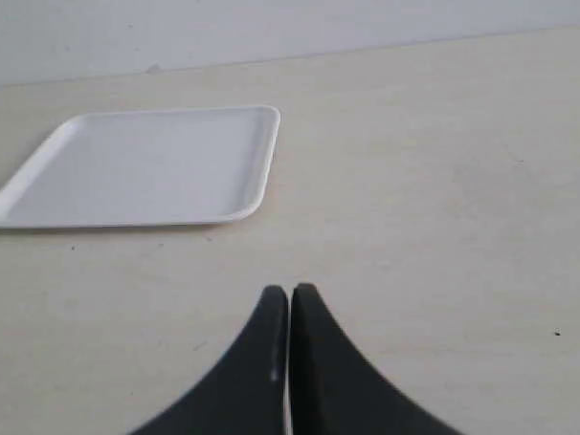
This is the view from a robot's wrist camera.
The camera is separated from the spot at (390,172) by 42.2 cm.
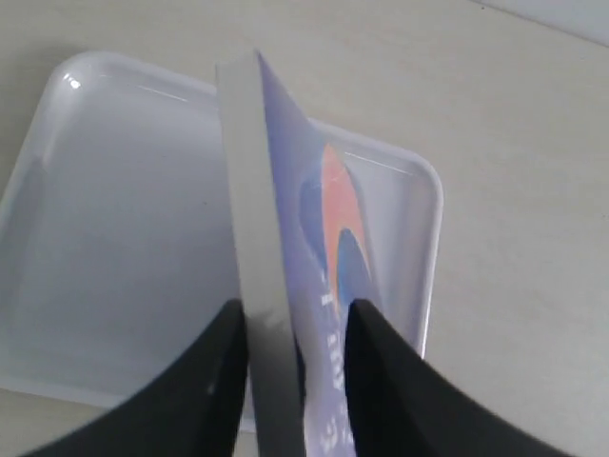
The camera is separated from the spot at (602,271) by 36.7 cm.
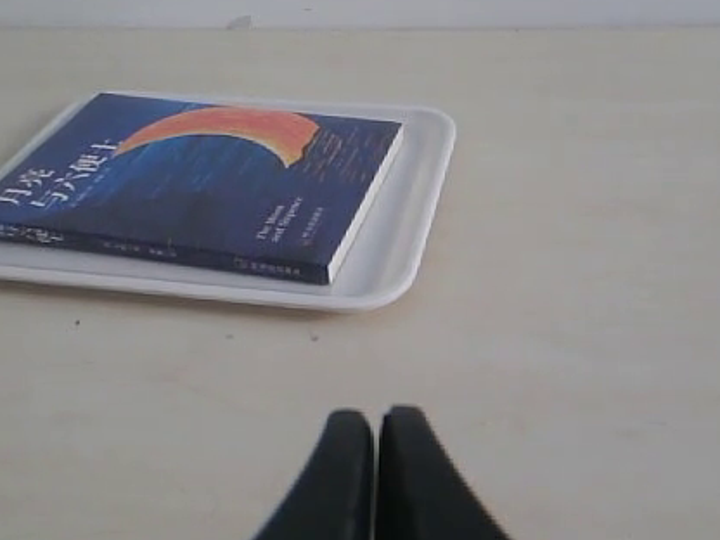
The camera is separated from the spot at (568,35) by 62.8 cm.
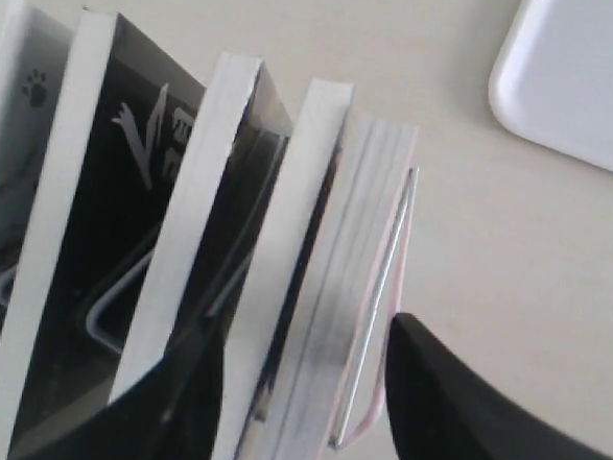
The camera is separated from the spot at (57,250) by 14.5 cm.
